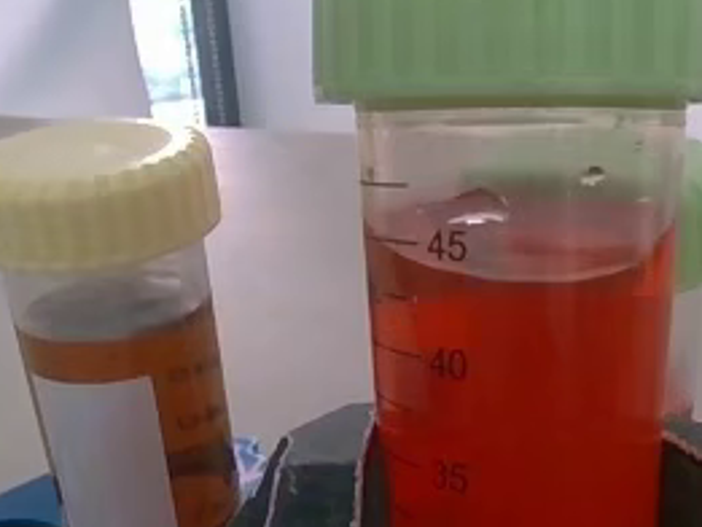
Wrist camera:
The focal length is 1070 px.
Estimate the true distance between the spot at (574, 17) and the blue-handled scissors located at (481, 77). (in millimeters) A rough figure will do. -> not in this picture
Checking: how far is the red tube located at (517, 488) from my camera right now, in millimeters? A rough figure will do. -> 80
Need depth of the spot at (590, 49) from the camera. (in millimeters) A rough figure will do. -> 72
